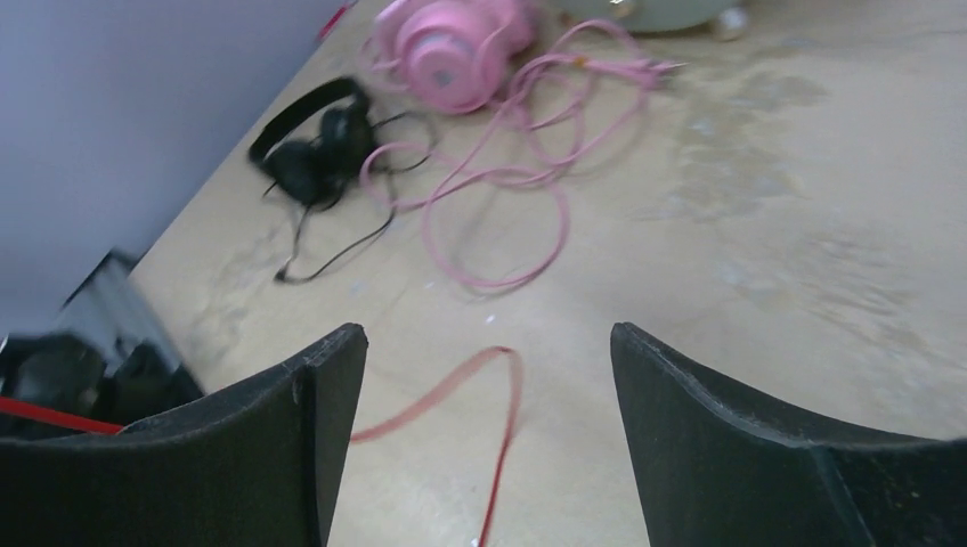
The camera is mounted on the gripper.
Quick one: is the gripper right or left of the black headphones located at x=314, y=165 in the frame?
right

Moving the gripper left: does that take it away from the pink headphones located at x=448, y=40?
no

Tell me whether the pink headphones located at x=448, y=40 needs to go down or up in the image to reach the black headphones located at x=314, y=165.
down

